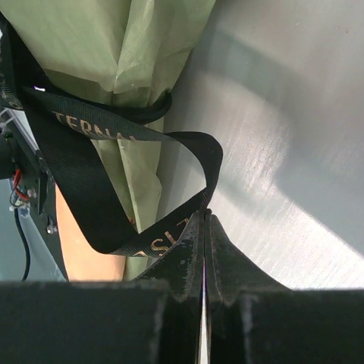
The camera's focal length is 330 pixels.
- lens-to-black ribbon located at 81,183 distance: 17 centimeters
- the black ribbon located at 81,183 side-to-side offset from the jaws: 6 centimeters left
